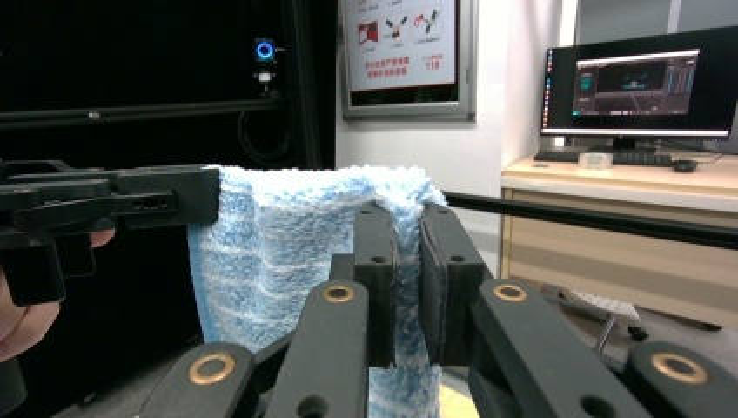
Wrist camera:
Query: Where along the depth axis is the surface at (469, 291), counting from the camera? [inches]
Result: 3.0 in
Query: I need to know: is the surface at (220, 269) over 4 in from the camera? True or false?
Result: True
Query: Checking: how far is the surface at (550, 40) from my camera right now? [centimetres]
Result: 158.1 cm
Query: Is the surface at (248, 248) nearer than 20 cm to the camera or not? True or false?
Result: True
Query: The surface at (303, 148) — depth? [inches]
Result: 60.2 in
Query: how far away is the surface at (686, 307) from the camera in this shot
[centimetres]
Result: 113.6 cm
